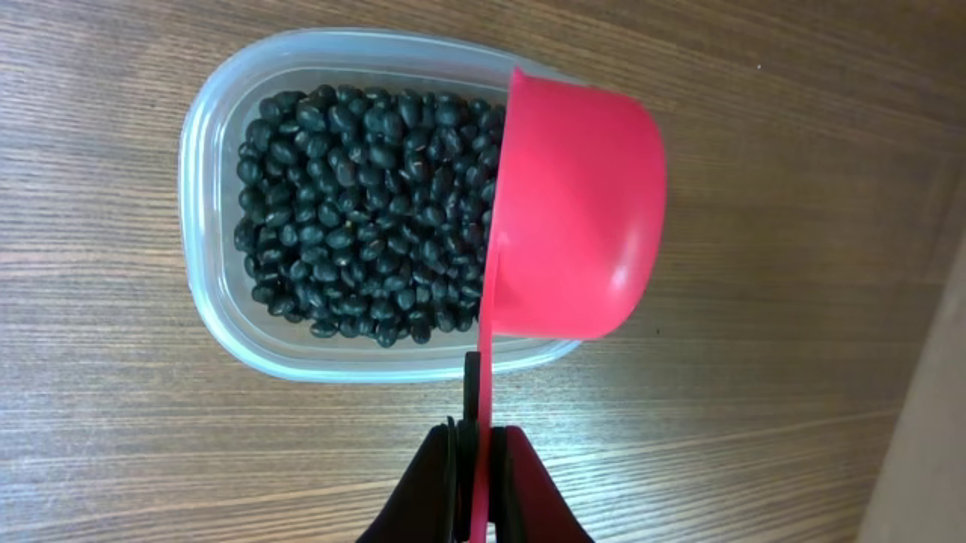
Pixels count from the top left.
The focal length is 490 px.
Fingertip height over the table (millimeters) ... 164
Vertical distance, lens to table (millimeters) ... 242
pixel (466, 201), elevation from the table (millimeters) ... 51
